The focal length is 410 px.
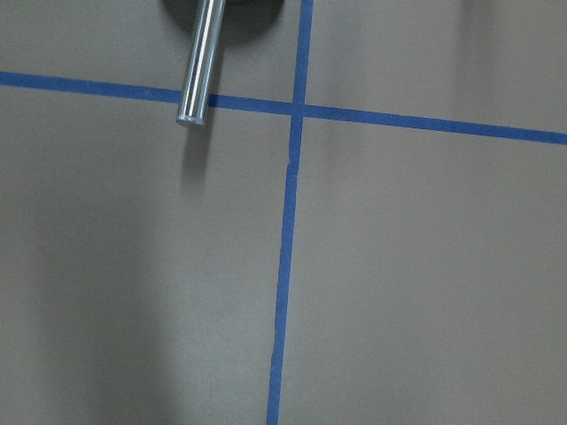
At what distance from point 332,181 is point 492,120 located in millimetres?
152

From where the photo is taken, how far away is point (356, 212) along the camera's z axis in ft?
1.130

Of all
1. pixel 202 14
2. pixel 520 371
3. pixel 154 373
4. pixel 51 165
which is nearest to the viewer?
pixel 202 14

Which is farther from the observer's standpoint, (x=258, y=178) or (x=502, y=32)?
(x=502, y=32)

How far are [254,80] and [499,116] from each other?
0.214 metres

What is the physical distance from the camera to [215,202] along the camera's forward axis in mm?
327

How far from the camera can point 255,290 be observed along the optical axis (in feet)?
1.105

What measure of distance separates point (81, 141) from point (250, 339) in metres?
0.205

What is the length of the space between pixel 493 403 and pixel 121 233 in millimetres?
361

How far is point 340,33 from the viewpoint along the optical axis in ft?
1.091

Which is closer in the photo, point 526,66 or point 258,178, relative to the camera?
point 258,178

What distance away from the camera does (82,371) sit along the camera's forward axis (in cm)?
32.1

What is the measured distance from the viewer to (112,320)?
32.2 cm

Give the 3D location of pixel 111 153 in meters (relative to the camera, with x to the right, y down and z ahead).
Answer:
(-0.133, -0.044, 0.314)

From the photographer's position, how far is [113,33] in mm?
308

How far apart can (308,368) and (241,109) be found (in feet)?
0.731

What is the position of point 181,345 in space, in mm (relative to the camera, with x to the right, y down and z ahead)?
(-84, 109, 331)

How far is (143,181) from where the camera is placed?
0.318 metres

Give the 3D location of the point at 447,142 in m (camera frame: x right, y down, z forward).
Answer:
(0.140, -0.059, 0.352)

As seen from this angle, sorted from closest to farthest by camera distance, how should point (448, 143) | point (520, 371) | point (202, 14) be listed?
1. point (202, 14)
2. point (448, 143)
3. point (520, 371)

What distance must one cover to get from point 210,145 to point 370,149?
132 mm

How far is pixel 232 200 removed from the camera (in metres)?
0.329

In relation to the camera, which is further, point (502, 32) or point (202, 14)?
point (502, 32)
